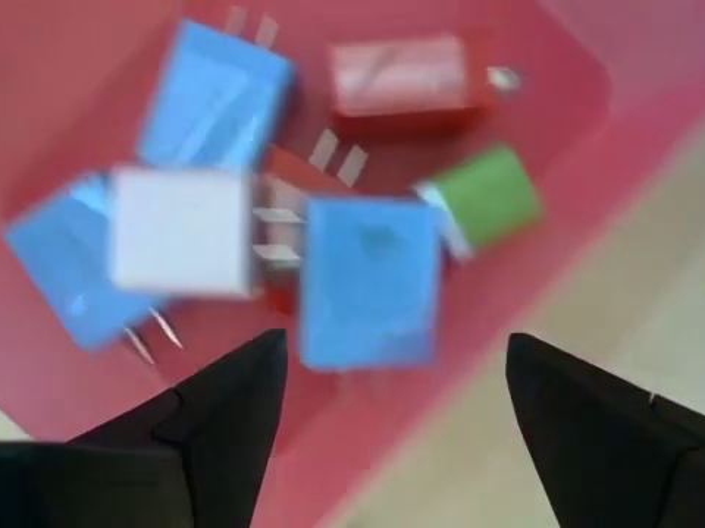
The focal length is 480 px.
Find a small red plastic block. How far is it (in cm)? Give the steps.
Position in the image: (413, 90)
Edge pixels: (332, 94), (486, 79)
Size in the image = √((486 - 332)² + (94 - 79)²) = 155 px
Real size ≈ 5.3 cm
Depth = focal length · real size / size in the image = 480 · 5.3 / 155 = 16.4 cm
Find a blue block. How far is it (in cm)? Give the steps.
Position in the image: (370, 272)
Edge pixels: (370, 198), (370, 367)
Size in the image = 367 - 198 = 169 px
Real size ≈ 5.6 cm
Depth = focal length · real size / size in the image = 480 · 5.6 / 169 = 15.9 cm
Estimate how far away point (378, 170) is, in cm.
20.5
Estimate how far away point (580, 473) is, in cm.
7.7
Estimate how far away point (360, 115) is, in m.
0.164
